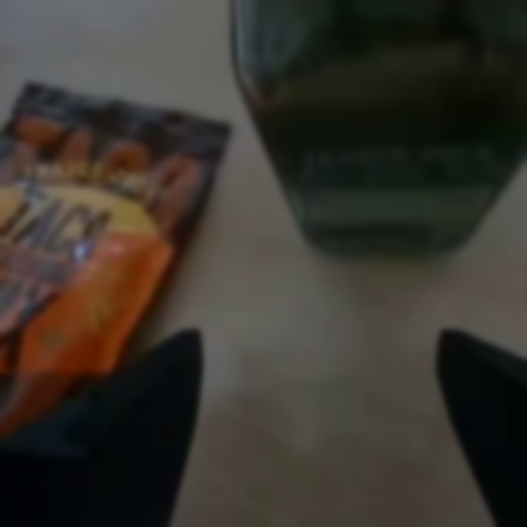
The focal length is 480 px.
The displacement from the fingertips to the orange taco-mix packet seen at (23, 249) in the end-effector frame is 8 centimetres to the left, 1 centimetre up and 3 centimetres forward.
